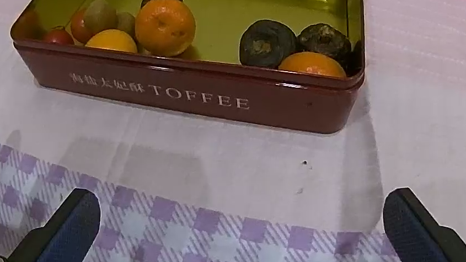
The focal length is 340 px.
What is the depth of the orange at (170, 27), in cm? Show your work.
True span ≈ 4.2 cm
Endpoints: (134, 27), (195, 27)
Span in pixels = 195 − 134 = 61 px
Depth = focal length × true span / span in pixels = 340 × 4.2 / 61 = 23.4 cm
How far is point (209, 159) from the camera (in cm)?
19.5
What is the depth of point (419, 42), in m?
0.24
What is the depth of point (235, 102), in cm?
19.2
